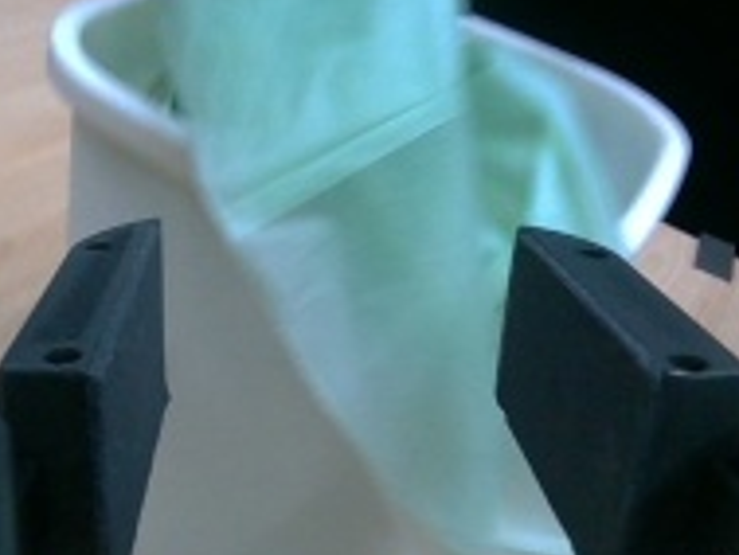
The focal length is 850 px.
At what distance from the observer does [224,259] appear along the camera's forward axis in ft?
0.537

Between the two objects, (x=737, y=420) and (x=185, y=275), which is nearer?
(x=737, y=420)

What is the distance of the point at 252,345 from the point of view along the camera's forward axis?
173mm

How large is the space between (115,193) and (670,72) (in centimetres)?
111.8

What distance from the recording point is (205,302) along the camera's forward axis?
0.172 meters

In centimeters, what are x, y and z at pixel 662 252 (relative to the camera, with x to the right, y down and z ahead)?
(16.6, -1.5, 51.3)

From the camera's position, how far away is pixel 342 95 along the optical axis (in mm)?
142

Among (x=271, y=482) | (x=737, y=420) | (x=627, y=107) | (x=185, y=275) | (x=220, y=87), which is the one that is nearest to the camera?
(x=737, y=420)

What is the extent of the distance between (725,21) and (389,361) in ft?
3.636

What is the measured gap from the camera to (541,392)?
0.321 ft

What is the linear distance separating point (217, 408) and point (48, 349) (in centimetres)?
11.6

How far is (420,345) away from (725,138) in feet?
3.783

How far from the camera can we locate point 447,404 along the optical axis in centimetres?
14.6

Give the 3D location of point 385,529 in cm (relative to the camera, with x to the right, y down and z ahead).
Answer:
(0.3, 5.7, 19.6)

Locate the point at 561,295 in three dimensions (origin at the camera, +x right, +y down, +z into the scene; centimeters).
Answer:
(2.0, 0.2, 9.4)

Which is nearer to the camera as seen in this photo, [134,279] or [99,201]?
[134,279]

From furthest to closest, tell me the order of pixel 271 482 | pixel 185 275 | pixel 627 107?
pixel 627 107 > pixel 271 482 > pixel 185 275

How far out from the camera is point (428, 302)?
145 mm

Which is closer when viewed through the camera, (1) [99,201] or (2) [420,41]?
(2) [420,41]

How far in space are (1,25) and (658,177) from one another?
46.7cm

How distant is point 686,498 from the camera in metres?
0.080

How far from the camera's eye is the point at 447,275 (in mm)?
145

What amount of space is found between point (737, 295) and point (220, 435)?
38.4 cm
